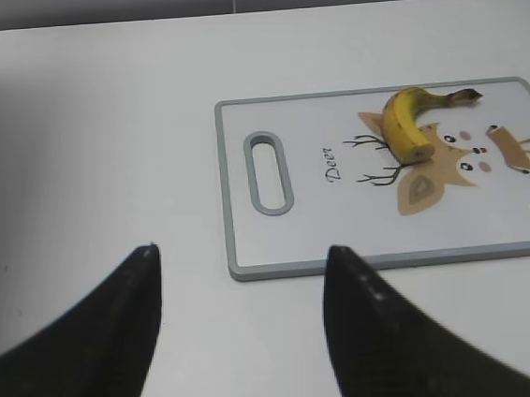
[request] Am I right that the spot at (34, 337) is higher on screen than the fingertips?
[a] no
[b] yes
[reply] a
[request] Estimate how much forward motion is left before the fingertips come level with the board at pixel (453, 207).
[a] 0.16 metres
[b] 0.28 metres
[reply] b
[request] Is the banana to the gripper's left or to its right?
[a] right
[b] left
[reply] a
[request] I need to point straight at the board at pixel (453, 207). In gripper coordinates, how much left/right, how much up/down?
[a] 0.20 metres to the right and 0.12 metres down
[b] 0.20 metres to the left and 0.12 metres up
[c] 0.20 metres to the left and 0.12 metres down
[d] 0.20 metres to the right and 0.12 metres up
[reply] a
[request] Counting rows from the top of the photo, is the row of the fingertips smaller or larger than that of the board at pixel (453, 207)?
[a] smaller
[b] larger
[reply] b
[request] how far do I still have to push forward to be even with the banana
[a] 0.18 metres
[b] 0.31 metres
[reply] b
